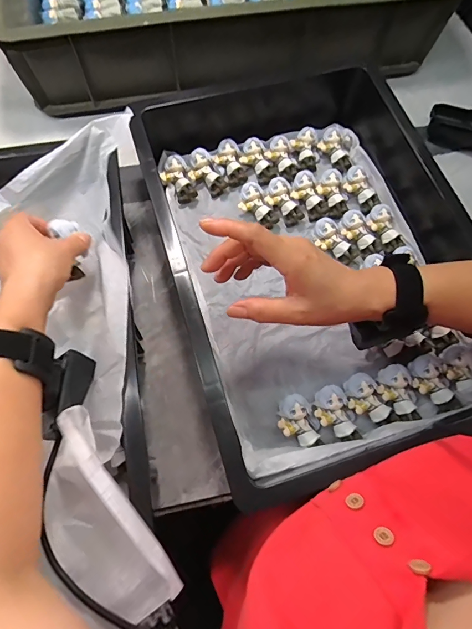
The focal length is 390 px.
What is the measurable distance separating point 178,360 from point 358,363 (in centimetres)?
20.2

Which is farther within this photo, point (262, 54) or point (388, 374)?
point (262, 54)

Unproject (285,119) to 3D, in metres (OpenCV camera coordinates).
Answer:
(0.072, -0.284, 0.575)

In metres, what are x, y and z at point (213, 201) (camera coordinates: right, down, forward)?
(-0.029, -0.148, 0.515)

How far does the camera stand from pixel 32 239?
1.105 ft

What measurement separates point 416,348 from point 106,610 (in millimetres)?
367

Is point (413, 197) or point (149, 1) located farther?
point (149, 1)

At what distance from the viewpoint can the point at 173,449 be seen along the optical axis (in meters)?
0.406

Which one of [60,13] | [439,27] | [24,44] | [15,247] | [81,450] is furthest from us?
[60,13]

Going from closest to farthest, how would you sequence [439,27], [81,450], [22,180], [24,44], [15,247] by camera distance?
1. [81,450]
2. [15,247]
3. [22,180]
4. [24,44]
5. [439,27]

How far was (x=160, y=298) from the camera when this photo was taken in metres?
0.466

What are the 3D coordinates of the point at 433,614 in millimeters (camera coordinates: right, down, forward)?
(106, 161, 212)

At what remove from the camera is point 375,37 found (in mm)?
542

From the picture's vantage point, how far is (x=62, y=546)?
28.6cm

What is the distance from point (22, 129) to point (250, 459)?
0.535 m

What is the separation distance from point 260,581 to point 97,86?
0.591 m

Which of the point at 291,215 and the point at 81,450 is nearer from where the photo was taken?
the point at 81,450

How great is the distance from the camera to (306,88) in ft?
1.816

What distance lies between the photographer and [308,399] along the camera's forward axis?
419 mm

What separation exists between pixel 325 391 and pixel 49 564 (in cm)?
27.4

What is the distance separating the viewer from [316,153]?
539 mm

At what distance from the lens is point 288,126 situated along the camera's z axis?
1.894ft

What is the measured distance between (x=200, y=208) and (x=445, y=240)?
0.990 feet
